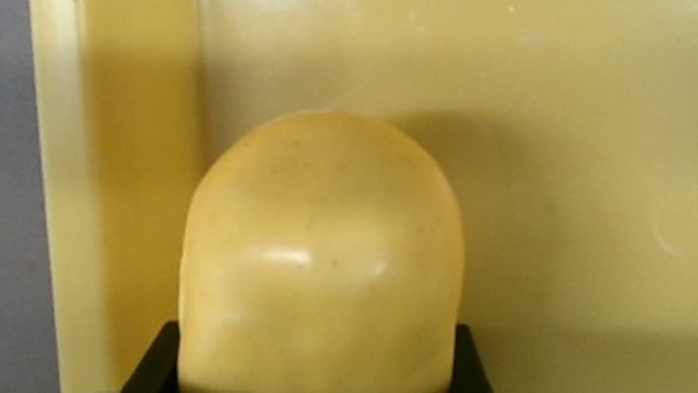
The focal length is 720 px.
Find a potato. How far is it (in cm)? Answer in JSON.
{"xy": [323, 280], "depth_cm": 11.5}
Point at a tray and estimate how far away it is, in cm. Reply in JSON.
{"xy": [598, 36], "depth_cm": 15.8}
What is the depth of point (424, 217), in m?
0.121
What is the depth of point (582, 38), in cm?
16.0
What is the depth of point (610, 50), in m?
0.158
